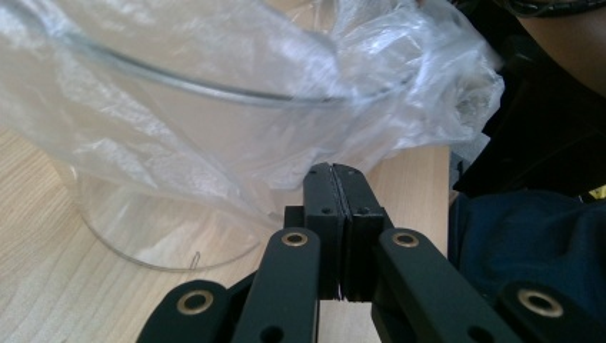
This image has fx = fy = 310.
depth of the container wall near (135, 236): 19 cm
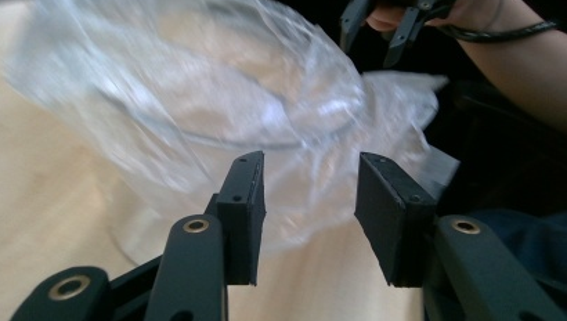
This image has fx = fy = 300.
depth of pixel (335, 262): 28 cm
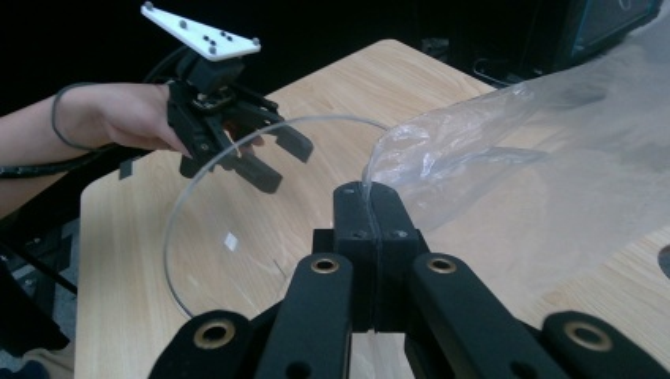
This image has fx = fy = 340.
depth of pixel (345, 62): 63 cm
